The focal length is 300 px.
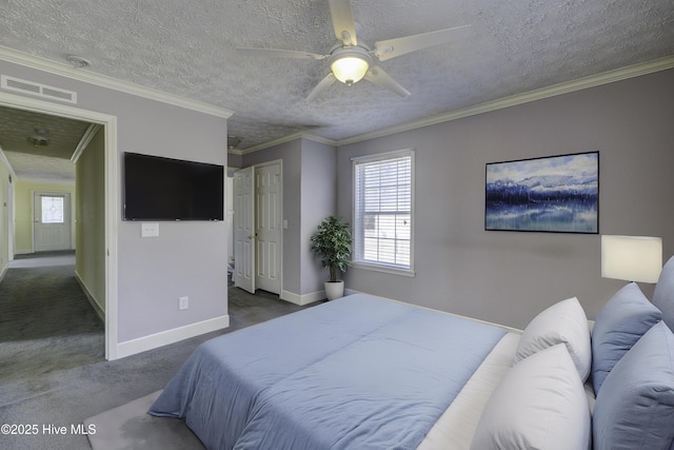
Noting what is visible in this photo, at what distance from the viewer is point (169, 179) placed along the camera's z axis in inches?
120

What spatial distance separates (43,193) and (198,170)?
1033 centimetres

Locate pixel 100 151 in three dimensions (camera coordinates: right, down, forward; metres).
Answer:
(-2.89, -0.90, 3.67)

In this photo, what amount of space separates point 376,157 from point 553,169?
6.99ft

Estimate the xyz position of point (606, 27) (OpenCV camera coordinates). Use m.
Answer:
(1.76, -1.28, 1.96)

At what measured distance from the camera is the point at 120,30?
1976 millimetres

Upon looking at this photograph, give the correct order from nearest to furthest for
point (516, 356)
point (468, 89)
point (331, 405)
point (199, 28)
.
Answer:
point (331, 405)
point (516, 356)
point (199, 28)
point (468, 89)

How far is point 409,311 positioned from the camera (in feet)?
7.54

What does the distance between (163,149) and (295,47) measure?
1739 mm

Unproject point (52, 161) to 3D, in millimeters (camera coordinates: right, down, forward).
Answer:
(-6031, -1338, 6363)

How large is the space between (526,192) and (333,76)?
228cm

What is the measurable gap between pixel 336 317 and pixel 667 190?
2.78m

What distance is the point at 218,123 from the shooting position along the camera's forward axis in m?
3.42

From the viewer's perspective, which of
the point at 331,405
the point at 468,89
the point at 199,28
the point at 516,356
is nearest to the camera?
the point at 331,405

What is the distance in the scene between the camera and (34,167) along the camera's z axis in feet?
23.2

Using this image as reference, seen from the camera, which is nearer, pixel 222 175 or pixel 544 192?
pixel 544 192

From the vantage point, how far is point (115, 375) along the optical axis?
2.43 m

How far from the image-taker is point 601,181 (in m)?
2.64

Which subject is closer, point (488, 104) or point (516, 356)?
point (516, 356)

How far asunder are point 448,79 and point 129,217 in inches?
125

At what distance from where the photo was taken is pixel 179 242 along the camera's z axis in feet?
10.3

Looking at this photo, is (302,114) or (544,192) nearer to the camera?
(544,192)

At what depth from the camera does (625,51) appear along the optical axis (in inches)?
87.9
